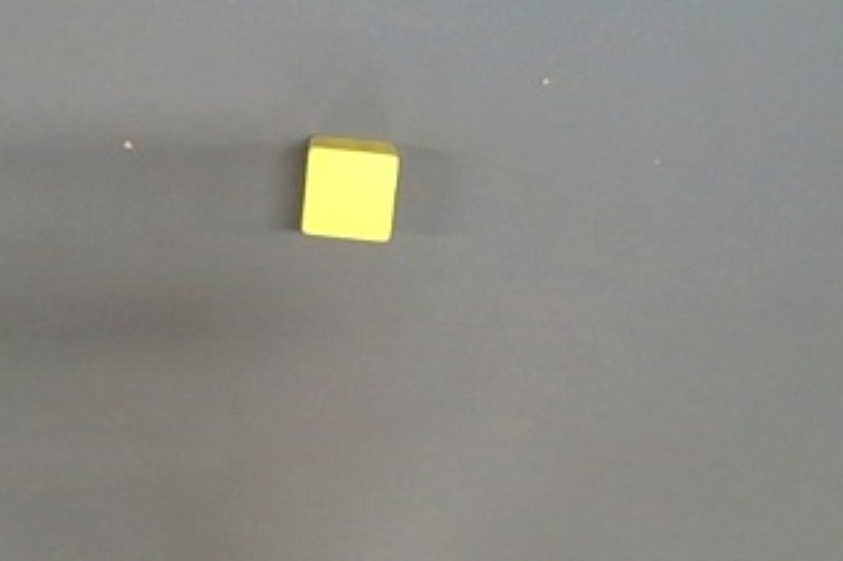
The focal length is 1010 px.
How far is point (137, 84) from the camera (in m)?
0.595
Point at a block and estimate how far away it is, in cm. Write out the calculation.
Location: (351, 173)
Endpoints: (346, 239), (355, 138)
Span in the image = sqrt((355 - 346)^2 + (239 - 138)^2) = 101 px
Real span ≈ 5.6 cm
Distance from the camera = focal length * real span / span in the image = 1010 * 5.6 / 101 = 56.0 cm
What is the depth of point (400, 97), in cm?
59.0
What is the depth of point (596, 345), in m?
0.623
